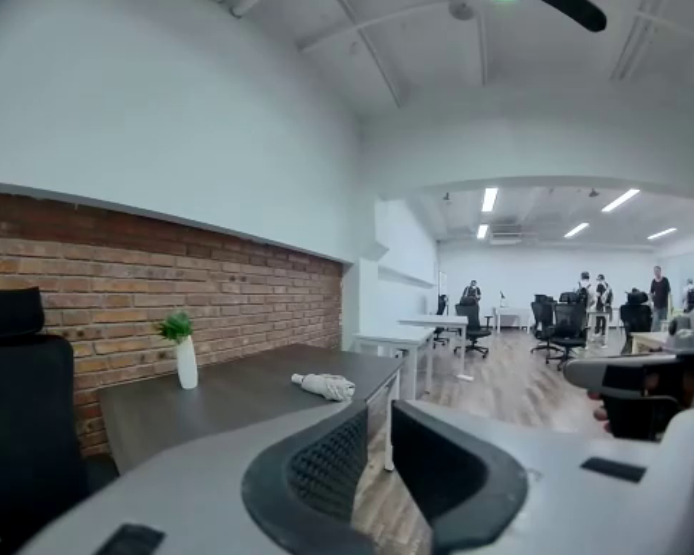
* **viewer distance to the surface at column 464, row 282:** 589.8 cm.
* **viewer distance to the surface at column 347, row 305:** 212.6 cm.
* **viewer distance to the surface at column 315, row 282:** 182.0 cm.
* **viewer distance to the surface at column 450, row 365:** 305.8 cm.
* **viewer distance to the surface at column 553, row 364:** 244.6 cm.
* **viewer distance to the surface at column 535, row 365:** 252.1 cm.
